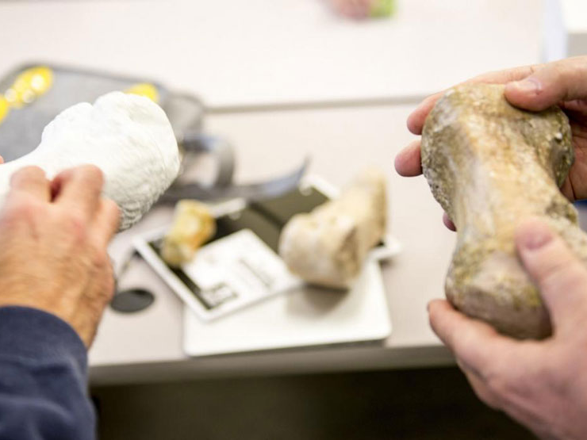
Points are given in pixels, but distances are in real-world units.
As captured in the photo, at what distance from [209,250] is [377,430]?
0.63 metres

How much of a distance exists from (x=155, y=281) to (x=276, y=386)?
0.54 metres

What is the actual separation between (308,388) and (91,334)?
1.09 metres

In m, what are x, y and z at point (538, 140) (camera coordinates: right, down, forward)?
(0.23, -0.08, 0.72)

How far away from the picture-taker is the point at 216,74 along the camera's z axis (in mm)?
1712

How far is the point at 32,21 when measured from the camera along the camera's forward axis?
1.94 metres

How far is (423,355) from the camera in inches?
42.7

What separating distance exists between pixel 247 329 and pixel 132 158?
446 mm

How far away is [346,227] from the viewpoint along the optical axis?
110 centimetres

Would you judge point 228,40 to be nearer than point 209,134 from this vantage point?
No

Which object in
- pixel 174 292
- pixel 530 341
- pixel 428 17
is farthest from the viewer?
pixel 428 17

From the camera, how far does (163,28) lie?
6.18ft

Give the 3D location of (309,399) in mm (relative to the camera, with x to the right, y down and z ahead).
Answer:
(35, 389, 1624)

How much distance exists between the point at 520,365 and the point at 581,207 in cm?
75

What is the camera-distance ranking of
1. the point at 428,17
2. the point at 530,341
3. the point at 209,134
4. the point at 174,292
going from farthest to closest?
the point at 428,17 → the point at 209,134 → the point at 174,292 → the point at 530,341

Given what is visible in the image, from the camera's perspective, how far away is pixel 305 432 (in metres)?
1.57

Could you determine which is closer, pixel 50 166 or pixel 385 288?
pixel 50 166

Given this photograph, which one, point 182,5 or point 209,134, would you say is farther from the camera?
point 182,5

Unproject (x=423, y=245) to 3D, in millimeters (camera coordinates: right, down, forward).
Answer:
(214, 42, 1240)

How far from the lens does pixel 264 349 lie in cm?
107

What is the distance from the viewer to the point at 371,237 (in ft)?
3.88

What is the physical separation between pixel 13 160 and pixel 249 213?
59 centimetres

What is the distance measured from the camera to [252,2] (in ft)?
6.42
